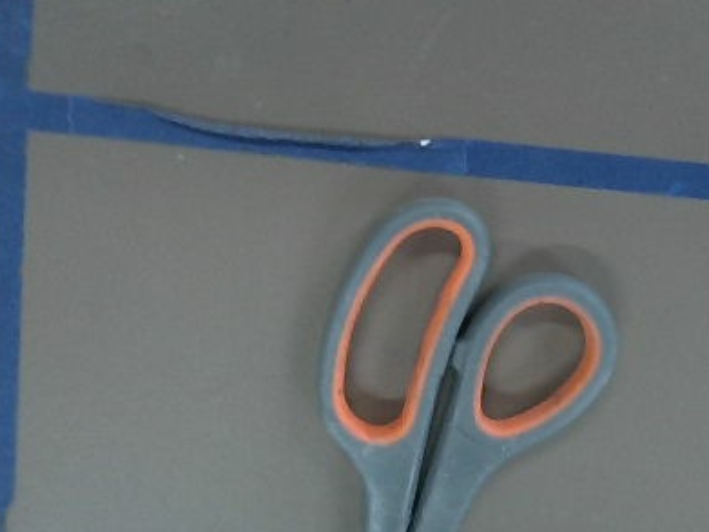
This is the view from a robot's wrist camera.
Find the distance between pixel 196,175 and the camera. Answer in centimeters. 22.6 centimeters
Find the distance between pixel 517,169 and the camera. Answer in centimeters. 22.7 centimeters
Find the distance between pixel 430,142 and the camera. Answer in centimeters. 22.6 centimeters
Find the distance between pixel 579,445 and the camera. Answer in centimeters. 23.8 centimeters
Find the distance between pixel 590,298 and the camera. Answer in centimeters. 22.6 centimeters
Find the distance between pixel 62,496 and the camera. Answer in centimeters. 23.7 centimeters
